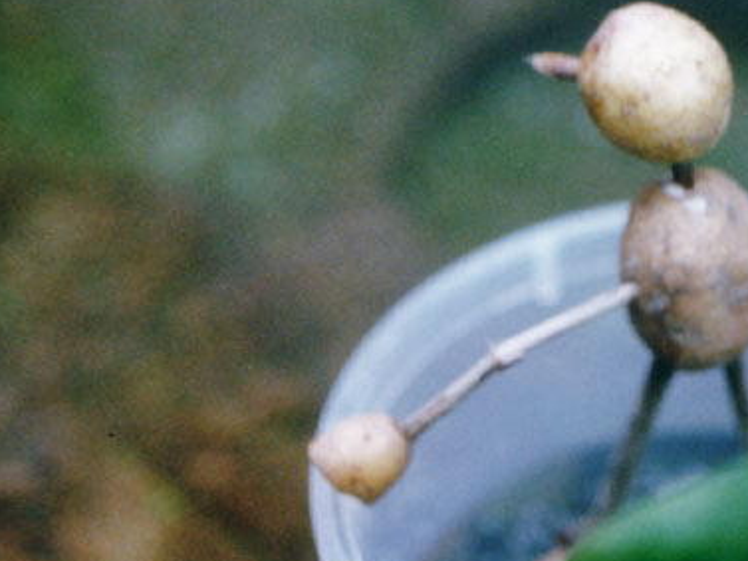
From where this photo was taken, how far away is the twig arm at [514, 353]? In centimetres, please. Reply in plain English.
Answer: Approximately 22.8 cm.
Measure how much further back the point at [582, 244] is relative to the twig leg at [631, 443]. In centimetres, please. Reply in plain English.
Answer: by 5.1 cm
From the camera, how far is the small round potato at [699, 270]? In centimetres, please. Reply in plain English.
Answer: It's roughly 23.0 cm from the lens.
